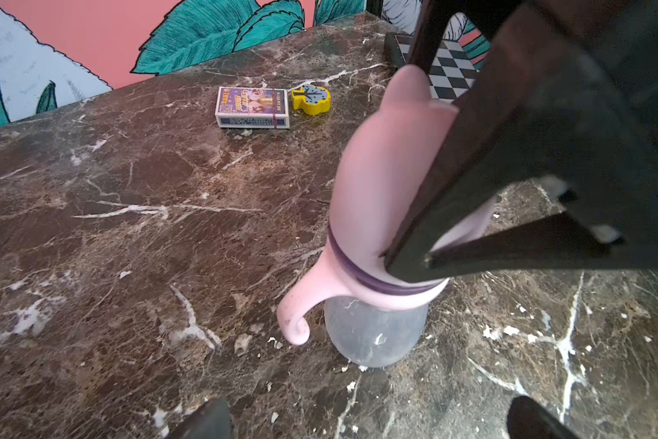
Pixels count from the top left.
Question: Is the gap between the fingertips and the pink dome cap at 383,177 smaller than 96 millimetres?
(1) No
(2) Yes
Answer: 2

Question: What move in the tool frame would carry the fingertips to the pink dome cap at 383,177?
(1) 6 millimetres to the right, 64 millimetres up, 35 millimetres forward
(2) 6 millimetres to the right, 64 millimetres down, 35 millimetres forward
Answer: 1

